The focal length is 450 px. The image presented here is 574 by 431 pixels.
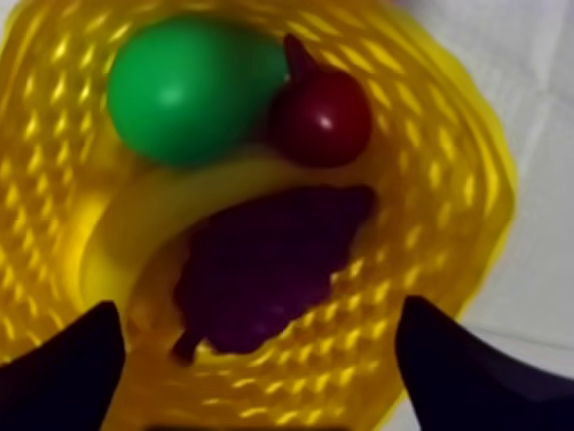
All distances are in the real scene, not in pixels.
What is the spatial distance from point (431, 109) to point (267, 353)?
14.9 centimetres

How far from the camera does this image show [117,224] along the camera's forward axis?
196 millimetres

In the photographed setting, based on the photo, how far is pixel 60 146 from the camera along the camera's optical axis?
0.162m

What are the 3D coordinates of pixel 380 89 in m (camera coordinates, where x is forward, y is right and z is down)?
(0.183, 0.040, -0.054)

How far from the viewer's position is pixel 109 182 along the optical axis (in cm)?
19.7

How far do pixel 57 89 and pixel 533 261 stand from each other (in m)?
0.302

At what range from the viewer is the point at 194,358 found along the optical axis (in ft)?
0.763

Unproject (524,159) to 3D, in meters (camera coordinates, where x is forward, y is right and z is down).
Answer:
(0.250, 0.149, -0.035)

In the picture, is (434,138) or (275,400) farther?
(275,400)

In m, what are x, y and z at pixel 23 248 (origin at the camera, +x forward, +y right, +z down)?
(0.166, -0.112, 0.014)

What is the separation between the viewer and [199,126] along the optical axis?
159 mm

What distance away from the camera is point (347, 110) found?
0.596 ft

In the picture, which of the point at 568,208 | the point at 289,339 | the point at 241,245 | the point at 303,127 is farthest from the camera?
the point at 568,208

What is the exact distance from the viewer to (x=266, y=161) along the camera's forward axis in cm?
19.9

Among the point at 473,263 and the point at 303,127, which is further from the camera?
the point at 303,127

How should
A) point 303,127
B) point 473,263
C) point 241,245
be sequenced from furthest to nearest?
point 241,245 > point 303,127 > point 473,263

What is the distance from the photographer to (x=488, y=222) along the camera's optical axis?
0.156 meters

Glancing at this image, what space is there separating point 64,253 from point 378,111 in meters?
0.159

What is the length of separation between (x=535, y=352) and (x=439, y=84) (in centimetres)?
28.3

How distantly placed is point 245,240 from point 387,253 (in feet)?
0.218

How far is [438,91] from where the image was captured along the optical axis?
144 mm

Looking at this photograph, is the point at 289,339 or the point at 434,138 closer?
the point at 434,138

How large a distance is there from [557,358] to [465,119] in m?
0.296
